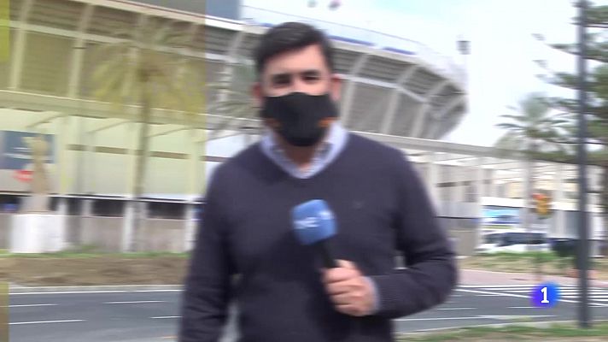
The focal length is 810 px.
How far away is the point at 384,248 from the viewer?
80.2 inches

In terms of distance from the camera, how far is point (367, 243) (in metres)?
2.01

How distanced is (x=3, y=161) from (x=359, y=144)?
105ft

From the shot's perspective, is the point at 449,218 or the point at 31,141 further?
the point at 449,218

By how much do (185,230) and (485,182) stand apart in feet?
122

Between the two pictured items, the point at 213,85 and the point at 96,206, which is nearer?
the point at 213,85

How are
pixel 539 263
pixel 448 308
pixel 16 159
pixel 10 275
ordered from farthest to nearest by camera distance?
pixel 16 159 → pixel 539 263 → pixel 10 275 → pixel 448 308

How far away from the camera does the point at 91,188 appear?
34.8 metres

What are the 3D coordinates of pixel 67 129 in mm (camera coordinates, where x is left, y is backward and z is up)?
(9797, -33281, 1712)

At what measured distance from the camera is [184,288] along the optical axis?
220cm

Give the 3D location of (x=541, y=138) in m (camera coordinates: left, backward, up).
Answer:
(-5.99, -20.27, 0.81)

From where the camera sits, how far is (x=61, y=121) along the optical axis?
33.4 m

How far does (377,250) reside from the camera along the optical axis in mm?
2023

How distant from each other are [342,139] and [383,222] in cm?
24

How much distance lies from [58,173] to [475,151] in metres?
28.7

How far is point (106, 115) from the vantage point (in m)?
30.7

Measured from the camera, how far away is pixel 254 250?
2.01 m

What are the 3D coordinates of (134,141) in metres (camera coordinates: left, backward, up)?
(6.94, -32.97, 1.21)

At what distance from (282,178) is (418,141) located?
48098 millimetres

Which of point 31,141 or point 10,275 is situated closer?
point 10,275

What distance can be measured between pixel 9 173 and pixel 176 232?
722 cm

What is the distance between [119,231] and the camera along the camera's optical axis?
33.7 meters

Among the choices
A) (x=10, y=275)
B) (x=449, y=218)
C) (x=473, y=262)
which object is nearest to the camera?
(x=10, y=275)
